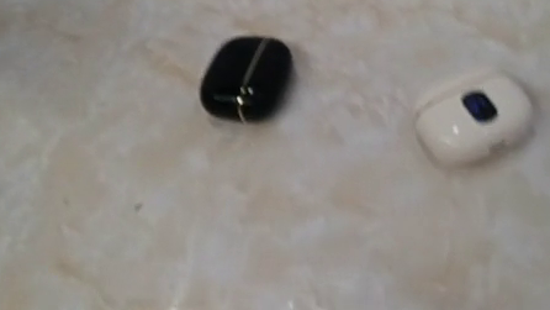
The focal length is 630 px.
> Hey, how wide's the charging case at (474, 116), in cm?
5.4 cm
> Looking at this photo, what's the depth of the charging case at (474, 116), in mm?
278 mm
